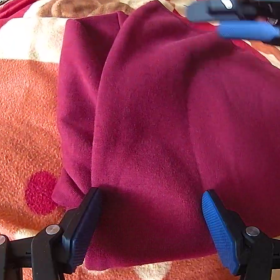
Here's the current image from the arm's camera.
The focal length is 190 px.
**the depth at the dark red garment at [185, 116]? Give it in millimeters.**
147 mm

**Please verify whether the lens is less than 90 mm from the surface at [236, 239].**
Yes

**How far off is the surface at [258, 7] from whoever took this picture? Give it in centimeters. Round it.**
8 cm

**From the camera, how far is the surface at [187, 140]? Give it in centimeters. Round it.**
14 cm

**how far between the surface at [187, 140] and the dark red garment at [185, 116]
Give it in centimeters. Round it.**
2 cm

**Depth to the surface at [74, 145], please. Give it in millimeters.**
127 mm

